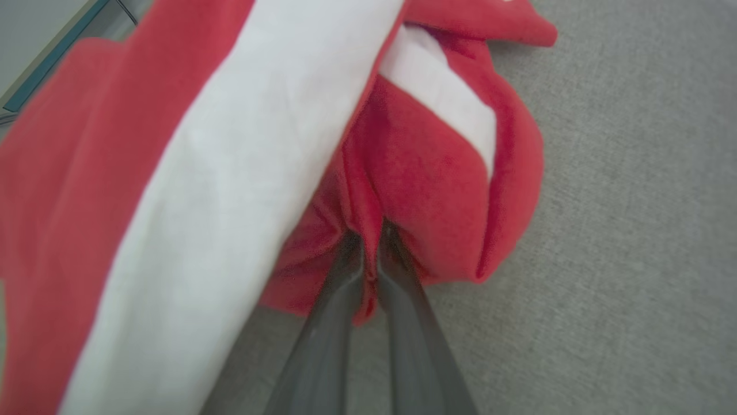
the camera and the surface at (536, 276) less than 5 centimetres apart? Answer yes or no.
no
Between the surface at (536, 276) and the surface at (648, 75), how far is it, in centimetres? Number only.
7.2
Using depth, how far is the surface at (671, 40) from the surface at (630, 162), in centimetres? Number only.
4.7
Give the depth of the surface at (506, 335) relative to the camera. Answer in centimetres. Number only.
7.1
